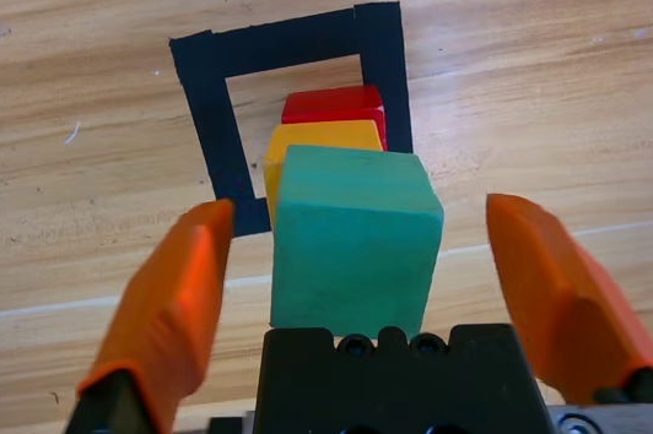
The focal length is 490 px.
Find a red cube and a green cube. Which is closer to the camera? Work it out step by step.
Red cube: at (359, 102), depth: about 19.6 cm
Green cube: at (359, 218), depth: about 10.5 cm
Comparison: 10.5 < 19.6
Closer to the camera: green cube
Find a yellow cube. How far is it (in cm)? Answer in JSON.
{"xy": [350, 133], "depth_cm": 16.9}
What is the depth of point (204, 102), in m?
0.23
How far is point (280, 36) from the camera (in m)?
0.21
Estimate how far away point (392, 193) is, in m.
0.11
